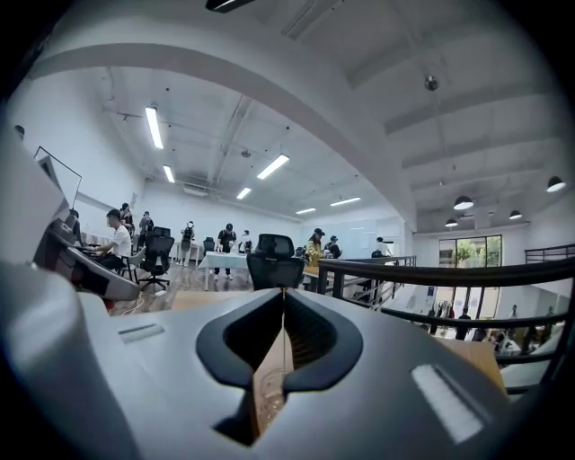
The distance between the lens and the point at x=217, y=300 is 638 mm.
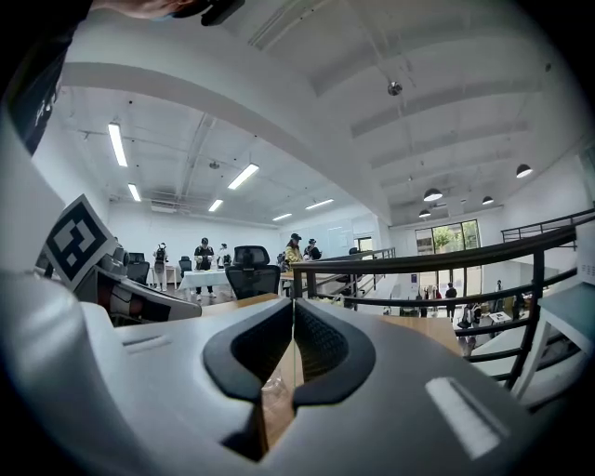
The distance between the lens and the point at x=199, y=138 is 2290 mm.
